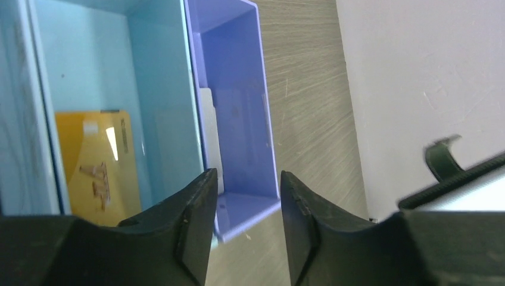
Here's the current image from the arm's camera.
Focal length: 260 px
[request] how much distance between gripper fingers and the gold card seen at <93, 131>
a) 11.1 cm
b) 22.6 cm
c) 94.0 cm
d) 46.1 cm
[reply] a)
